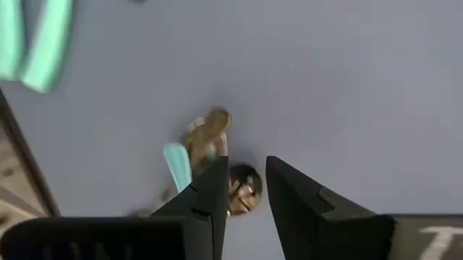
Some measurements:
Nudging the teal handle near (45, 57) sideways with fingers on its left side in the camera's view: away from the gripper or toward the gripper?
Toward the gripper.
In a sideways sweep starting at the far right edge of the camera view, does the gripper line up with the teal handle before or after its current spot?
After.
